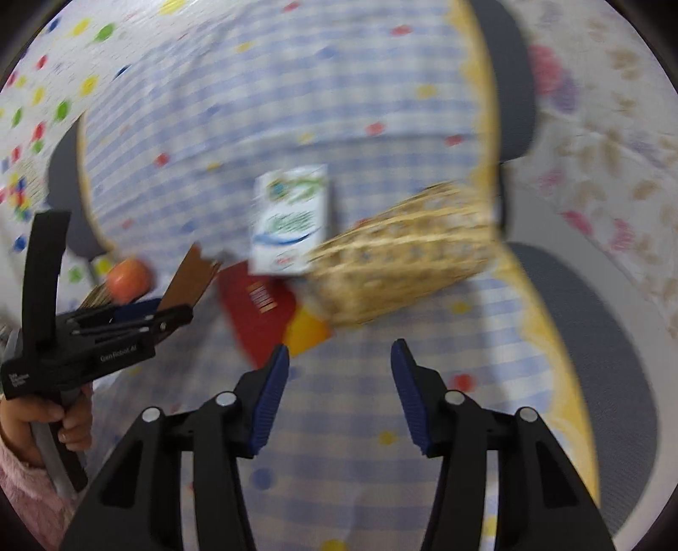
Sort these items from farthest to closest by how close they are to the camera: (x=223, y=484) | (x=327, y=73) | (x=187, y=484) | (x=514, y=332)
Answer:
1. (x=327, y=73)
2. (x=514, y=332)
3. (x=187, y=484)
4. (x=223, y=484)

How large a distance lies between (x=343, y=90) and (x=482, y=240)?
19.1 cm

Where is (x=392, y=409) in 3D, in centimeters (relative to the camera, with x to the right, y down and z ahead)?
(3.4, 7.8, 15.1)

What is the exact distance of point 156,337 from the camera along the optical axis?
0.153 metres

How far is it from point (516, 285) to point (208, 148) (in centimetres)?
34.6

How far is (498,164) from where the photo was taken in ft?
0.759

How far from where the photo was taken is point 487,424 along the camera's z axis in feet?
0.198

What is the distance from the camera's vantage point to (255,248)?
0.785ft

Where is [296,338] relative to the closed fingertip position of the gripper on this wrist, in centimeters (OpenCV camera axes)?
(-3.5, 0.5, 7.7)

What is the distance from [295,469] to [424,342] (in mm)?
127

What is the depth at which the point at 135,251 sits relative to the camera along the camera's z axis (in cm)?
32.3

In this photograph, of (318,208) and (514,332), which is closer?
(514,332)

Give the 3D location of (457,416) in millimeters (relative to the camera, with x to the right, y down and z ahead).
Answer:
(35, 38, 65)

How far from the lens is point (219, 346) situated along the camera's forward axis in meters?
0.207

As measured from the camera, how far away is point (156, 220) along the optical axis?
0.926ft

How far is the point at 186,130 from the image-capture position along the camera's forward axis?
0.220m

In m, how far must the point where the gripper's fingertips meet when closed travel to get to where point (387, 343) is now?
0.073

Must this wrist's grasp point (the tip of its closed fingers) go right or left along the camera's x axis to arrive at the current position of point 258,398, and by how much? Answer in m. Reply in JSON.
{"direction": "left", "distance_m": 0.027}

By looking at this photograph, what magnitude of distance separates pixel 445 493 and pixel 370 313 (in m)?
0.151

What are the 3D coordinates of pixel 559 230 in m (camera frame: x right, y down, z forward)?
(0.433, -0.109, 0.367)

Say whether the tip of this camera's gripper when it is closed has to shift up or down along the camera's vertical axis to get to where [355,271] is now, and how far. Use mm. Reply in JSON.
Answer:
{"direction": "up", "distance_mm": 46}

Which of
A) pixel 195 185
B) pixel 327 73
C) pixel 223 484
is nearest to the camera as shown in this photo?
pixel 223 484

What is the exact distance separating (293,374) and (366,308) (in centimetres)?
7.2

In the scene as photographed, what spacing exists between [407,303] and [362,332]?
0.042m

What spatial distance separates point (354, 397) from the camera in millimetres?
162

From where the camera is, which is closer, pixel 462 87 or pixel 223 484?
pixel 223 484

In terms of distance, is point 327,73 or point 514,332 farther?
point 327,73
